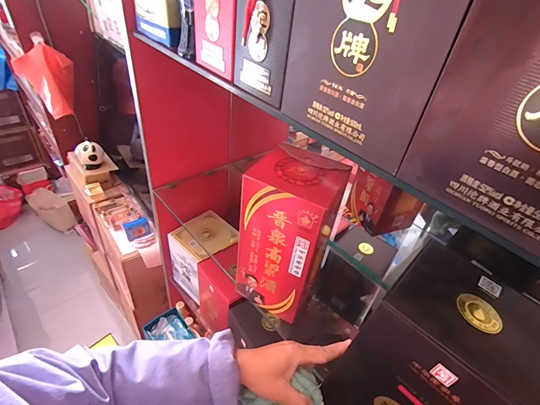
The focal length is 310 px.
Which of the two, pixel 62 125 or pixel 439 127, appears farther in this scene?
pixel 62 125

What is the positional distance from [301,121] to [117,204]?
1.242 m

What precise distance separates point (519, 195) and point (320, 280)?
0.867 metres

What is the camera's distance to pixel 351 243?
0.915 meters

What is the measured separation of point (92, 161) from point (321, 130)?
4.539ft

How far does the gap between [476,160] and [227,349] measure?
33.9cm

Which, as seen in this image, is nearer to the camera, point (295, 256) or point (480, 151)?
point (480, 151)

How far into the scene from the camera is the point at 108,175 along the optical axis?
142.3 cm

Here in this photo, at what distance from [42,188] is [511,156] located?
2893 mm

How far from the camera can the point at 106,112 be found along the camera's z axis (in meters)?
1.968

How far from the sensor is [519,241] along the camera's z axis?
0.210m

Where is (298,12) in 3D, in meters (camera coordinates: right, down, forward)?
(0.026, -0.178, 0.287)

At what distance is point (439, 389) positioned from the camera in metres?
0.276

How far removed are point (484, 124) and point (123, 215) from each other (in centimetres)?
130.9

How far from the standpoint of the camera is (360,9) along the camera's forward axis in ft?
0.783

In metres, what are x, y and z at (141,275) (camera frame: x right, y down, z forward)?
(-0.528, 0.301, 1.260)

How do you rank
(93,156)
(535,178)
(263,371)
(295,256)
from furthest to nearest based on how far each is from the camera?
(93,156) → (295,256) → (263,371) → (535,178)

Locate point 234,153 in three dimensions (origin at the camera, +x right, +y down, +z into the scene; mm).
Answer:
(-117, -160, 1008)

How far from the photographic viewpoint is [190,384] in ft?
1.185

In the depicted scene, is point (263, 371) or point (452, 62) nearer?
point (452, 62)

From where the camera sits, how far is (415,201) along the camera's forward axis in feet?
2.421

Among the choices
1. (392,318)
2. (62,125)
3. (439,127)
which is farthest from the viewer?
(62,125)

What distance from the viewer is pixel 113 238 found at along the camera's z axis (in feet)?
4.009
